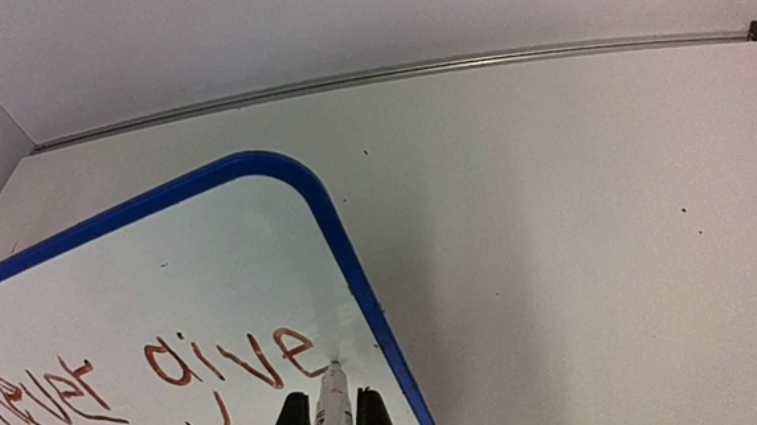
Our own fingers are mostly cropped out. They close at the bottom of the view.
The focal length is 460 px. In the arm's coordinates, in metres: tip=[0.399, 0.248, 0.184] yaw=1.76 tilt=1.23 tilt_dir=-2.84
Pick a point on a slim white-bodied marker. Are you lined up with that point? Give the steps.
Slim white-bodied marker: pixel (334, 403)
Spot straight below the gripper: (346, 407)
Offset right in the image ≈ 0.000 m
Offset up in the image ≈ -0.001 m
Image right, in the arm's axes = (cos(yaw), sin(yaw)) = (cos(1.76), sin(1.76)) = (-0.188, 0.982)
Image up, in the arm's axes = (-sin(yaw), cos(yaw)) = (-0.982, -0.188)
Move = offset right × image right + offset up × image up = 0.000 × (-0.188, 0.982) + (-0.001) × (-0.982, -0.188) = (0.001, 0.000) m
New position = tip + move = (0.399, 0.248) + (0.001, 0.000) = (0.400, 0.248) m
Length of the move = √(0.001² + 0.000²) = 0.001 m
Lined up (within 0.02 m)? 0.001 < 0.02, so yes
